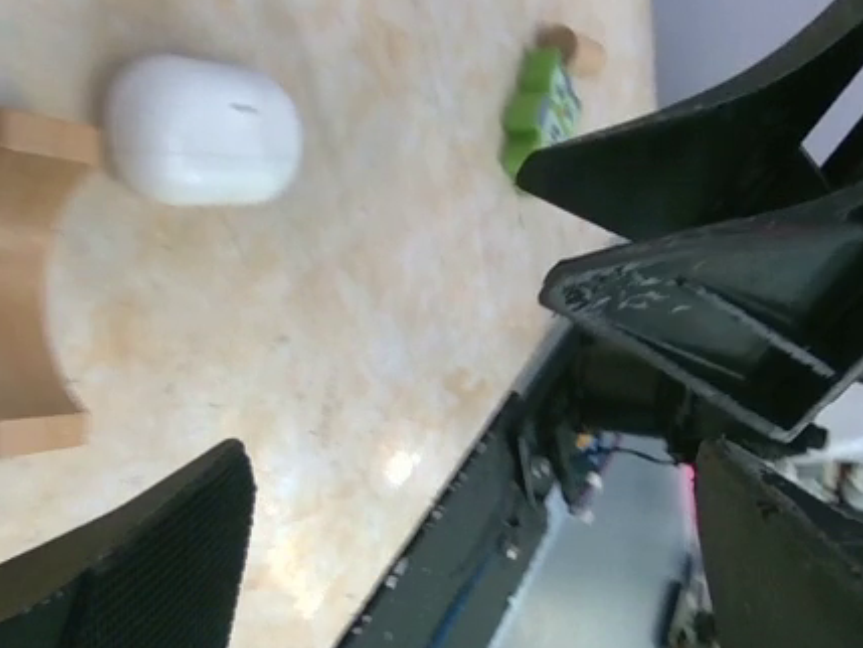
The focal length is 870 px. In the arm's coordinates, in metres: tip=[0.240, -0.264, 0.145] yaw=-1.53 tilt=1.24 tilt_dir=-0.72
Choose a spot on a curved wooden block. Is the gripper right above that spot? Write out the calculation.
Curved wooden block: at (19, 157)
Spot straight below the gripper: (50, 409)
Offset right in the image ≈ -0.005 m
Offset up in the image ≈ 0.055 m
Image right, in the arm's axes = (cos(yaw), sin(yaw)) = (cos(-1.53), sin(-1.53)) = (0.041, -0.999)
Image up, in the arm's axes = (-sin(yaw), cos(yaw)) = (0.999, 0.041)
Move = offset right × image right + offset up × image up = -0.005 × (0.041, -0.999) + 0.055 × (0.999, 0.041) = (0.055, 0.007) m
Goal = tip + move = (0.240, -0.264) + (0.055, 0.007) = (0.295, -0.257) m
Length of the move = √(0.055² + 0.007²) = 0.055 m
Lined up (within 0.02 m)? 0.055 ≥ 0.02, so no
